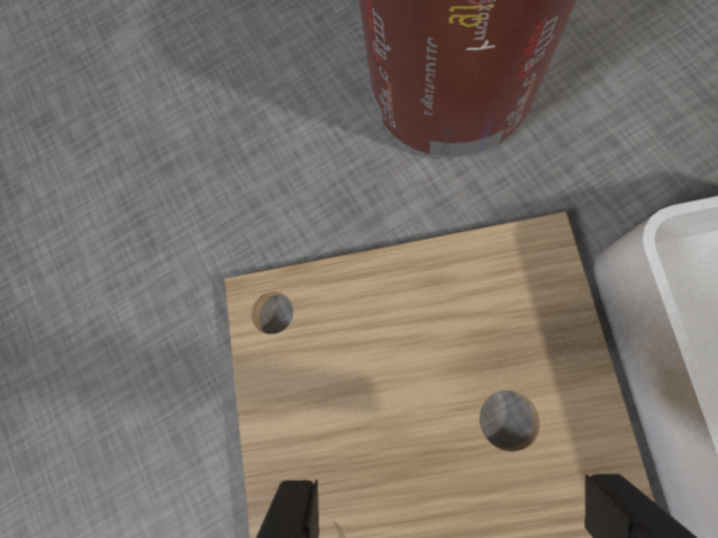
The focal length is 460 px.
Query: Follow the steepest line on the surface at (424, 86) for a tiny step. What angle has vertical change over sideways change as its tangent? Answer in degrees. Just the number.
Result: 90
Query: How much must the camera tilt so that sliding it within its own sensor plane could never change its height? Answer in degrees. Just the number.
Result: 15
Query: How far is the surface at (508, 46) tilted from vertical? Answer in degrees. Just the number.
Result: 0
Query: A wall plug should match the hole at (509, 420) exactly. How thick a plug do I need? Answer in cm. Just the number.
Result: 2.2
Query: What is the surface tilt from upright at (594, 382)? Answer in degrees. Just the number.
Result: 90
